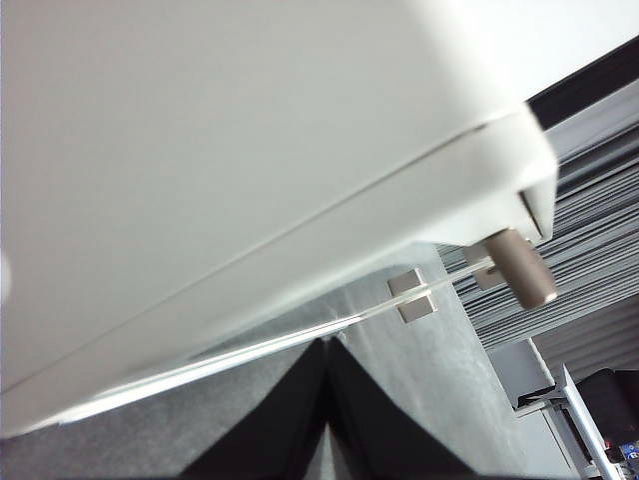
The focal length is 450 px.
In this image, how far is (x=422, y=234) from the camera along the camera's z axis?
0.10 m

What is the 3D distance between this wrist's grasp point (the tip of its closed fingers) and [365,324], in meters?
0.40

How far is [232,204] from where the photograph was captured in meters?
0.10

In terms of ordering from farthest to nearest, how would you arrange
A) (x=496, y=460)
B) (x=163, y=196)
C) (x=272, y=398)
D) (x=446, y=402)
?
(x=496, y=460)
(x=446, y=402)
(x=163, y=196)
(x=272, y=398)

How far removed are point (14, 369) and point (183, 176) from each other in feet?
0.22

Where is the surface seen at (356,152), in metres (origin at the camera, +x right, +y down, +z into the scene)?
(0.006, -0.019, 0.096)

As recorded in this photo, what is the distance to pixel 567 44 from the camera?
0.65 metres

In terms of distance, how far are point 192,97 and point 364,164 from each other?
47 millimetres

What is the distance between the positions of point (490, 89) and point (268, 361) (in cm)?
27.9

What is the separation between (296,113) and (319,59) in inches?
0.50

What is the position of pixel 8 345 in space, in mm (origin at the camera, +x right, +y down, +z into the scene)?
(-83, 27, 118)

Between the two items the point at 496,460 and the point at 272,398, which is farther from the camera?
the point at 496,460

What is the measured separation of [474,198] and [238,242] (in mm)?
52

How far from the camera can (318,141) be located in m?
0.10

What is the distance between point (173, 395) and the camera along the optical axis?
24.9cm

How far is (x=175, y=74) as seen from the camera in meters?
0.11

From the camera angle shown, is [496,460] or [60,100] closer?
[60,100]

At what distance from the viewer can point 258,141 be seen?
103mm

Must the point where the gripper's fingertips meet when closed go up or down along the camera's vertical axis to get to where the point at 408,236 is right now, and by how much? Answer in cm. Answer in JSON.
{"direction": "up", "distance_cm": 3.0}

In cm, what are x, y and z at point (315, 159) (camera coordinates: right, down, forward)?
(-0.3, -1.8, 9.9)

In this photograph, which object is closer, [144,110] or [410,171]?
[410,171]

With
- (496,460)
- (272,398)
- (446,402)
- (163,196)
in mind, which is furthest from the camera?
(496,460)

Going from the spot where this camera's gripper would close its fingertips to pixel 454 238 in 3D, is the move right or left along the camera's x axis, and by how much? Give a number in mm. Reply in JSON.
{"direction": "right", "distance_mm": 35}

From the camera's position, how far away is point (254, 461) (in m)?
0.07

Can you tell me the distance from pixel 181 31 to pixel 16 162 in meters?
0.06

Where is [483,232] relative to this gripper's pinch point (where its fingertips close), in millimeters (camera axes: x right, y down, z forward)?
(49, -32, 22)

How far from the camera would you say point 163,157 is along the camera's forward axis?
11.1cm
